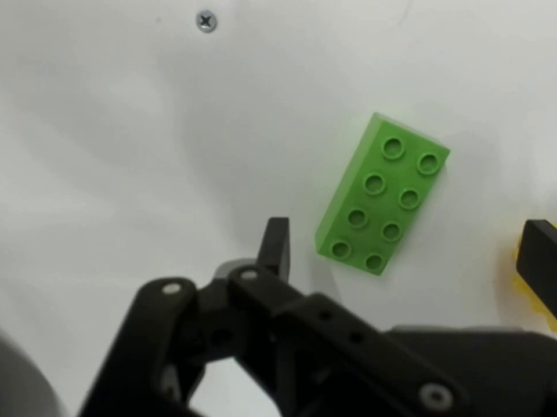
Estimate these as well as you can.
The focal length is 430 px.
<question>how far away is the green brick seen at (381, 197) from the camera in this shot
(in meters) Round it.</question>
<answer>0.18 m or so.</answer>
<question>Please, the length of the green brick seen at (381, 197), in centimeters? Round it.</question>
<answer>Probably 7 cm.</answer>
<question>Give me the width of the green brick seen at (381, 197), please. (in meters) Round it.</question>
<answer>Looks like 0.04 m.</answer>
